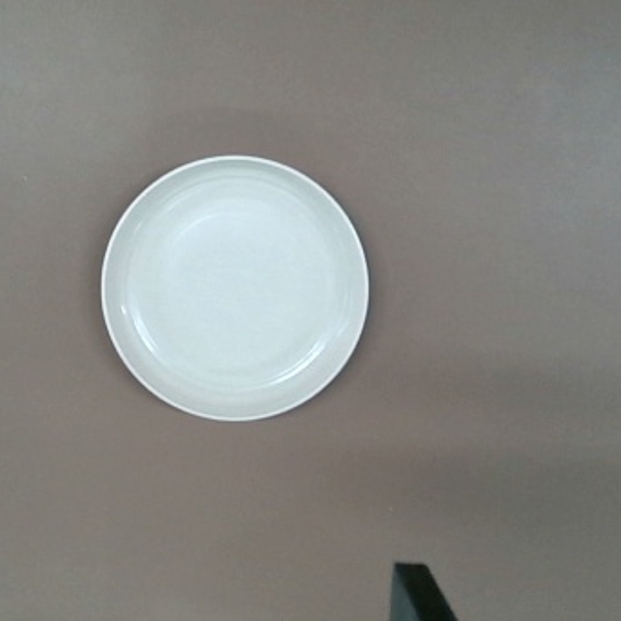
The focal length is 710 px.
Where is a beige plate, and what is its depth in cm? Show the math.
Location: (236, 287)
Opposite edges: (100, 288), (369, 288)
Size in the image = 369 - 100 = 269 px
Actual size ≈ 20.0 cm
Distance from the camera = focal length × actual size / size in the image = 710 × 20.0 / 269 = 52.8 cm
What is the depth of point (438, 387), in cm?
55.6
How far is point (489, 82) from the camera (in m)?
0.515
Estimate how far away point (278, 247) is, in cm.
53.5
